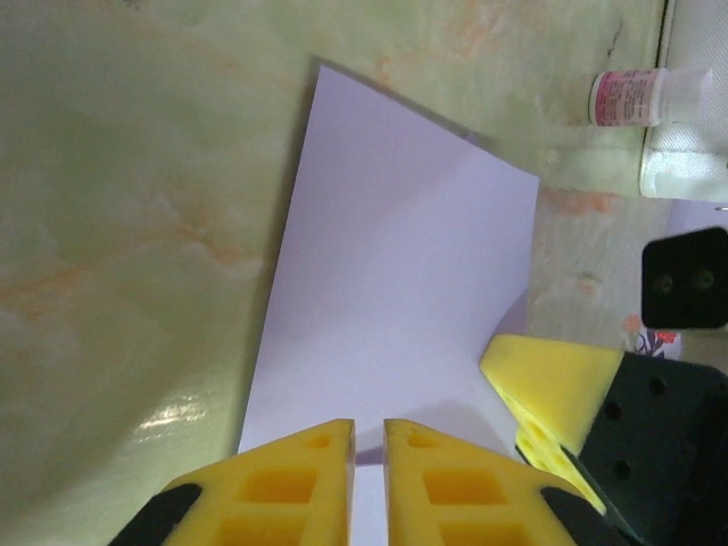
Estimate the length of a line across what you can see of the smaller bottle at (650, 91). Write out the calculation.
Actual size ≈ 2.8 cm
Opposite edges: (650, 69), (650, 125)
Size in the image = 125 − 69 = 56 px
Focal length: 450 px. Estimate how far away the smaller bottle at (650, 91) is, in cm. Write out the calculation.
Depth = focal length × actual size / size in the image = 450 × 2.8 / 56 = 22.5 cm
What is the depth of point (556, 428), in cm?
13.5
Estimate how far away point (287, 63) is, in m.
0.099
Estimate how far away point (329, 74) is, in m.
0.108
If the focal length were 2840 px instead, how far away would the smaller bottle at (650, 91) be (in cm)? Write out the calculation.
Depth = focal length × actual size / size in the image = 2840 × 2.8 / 56 = 142.0 cm
